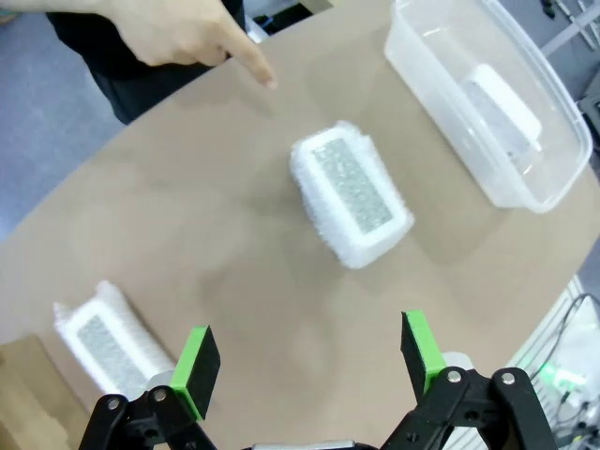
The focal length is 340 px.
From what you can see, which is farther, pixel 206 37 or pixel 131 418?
pixel 206 37

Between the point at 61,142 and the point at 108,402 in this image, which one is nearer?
the point at 108,402

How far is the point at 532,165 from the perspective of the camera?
17.96 inches

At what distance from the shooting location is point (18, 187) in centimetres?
119.1

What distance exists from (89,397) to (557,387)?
0.899 meters

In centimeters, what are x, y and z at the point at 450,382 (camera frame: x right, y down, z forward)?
(4.9, 5.0, 9.8)

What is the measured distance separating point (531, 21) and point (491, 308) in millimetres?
2404

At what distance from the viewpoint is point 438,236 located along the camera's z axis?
429mm

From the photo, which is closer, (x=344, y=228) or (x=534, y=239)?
(x=344, y=228)

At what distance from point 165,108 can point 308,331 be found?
0.336m

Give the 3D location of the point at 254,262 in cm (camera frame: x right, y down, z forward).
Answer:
(-5.7, 3.8, 39.6)

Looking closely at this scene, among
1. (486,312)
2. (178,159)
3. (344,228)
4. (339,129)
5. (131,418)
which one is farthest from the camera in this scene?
(486,312)

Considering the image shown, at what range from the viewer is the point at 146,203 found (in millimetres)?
385

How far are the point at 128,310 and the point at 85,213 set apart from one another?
0.461ft

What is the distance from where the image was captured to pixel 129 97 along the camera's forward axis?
1.831 feet

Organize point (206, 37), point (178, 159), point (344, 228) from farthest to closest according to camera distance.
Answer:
point (178, 159) > point (344, 228) > point (206, 37)

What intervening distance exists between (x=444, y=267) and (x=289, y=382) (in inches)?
9.83

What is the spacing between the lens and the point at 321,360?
15.54 inches

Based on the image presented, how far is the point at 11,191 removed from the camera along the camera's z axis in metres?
1.181

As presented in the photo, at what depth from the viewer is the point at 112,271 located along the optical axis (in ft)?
1.219

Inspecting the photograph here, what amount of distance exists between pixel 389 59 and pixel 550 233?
379 millimetres

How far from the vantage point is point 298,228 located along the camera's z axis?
40.6 centimetres

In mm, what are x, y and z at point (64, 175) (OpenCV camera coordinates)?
(-1055, -241, 1231)
